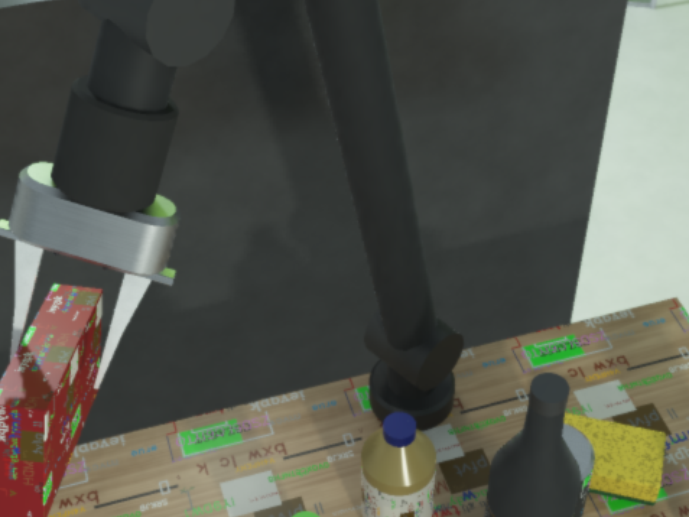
Depth of the point at <405, 367> from the viewer?
Answer: The depth is 122.3 centimetres.
For this image, determine the depth of the box seen at <44, 405>.
Answer: The depth is 79.0 centimetres.
How far is it from the box seen at <44, 405> over to the point at <405, 367>?
Answer: 50.2 centimetres or so.
Which object, the point at <133, 165> or the point at <669, 254>, has more distance to the camera?
Answer: Farther: the point at <669, 254>
